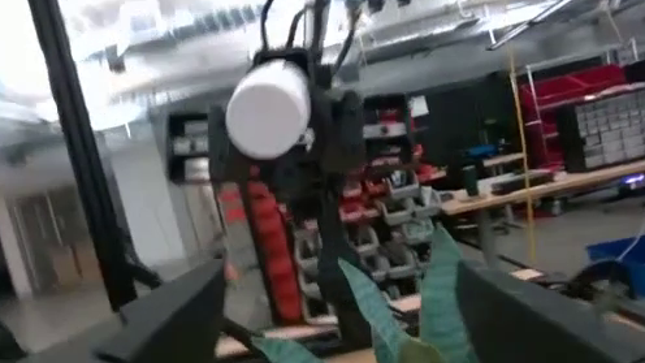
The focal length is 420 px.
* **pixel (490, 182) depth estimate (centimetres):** 249.9
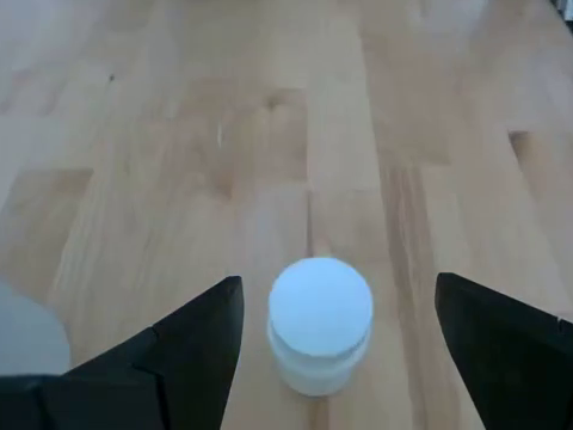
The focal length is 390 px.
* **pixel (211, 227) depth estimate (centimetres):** 23.1
